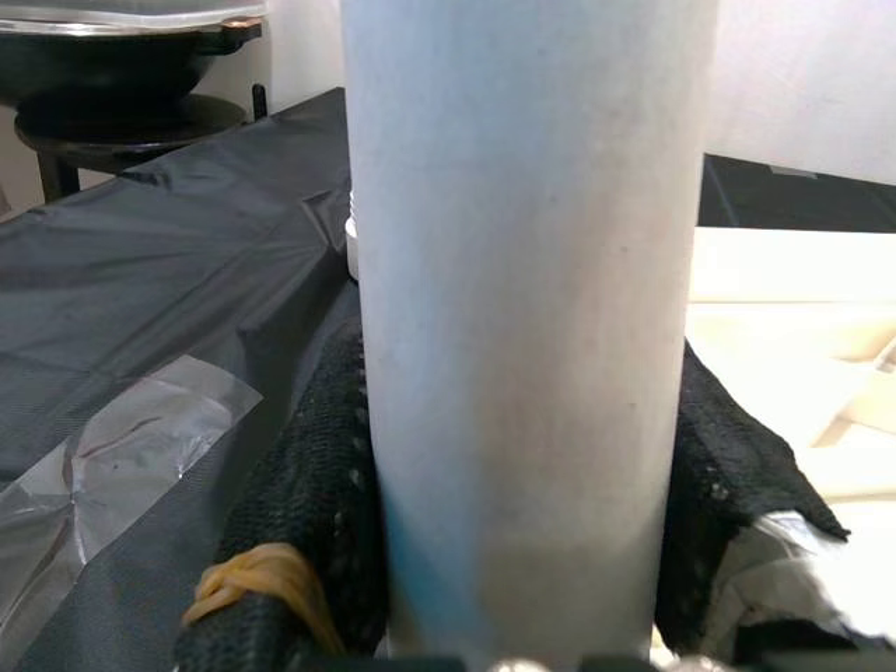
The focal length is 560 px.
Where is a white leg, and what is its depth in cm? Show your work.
Position in the image: (527, 324)
Edge pixels: (364, 336), (683, 336)
Size in the image = 683 - 364 = 319 px
Actual size ≈ 3.2 cm
Depth = focal length · actual size / size in the image = 560 · 3.2 / 319 = 5.6 cm
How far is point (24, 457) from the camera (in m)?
0.21
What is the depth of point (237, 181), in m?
0.44
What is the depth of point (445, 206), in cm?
5.2
